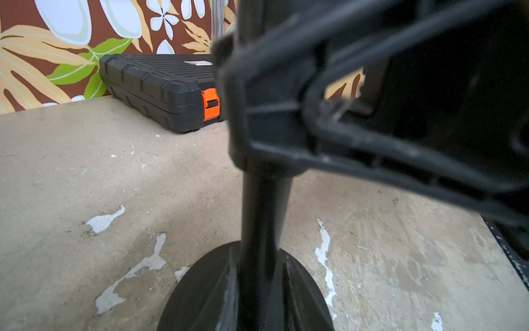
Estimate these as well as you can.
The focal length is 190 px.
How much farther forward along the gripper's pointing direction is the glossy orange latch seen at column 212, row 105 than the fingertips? 27.9cm
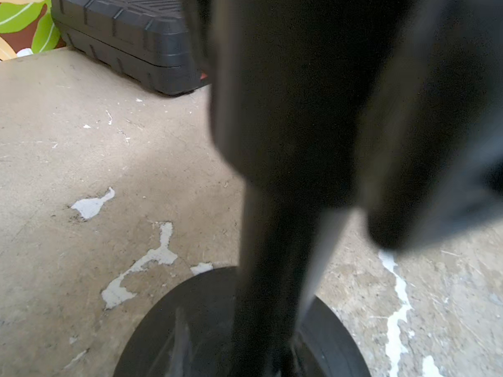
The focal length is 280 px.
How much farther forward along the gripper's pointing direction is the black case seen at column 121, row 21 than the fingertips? 29.8cm
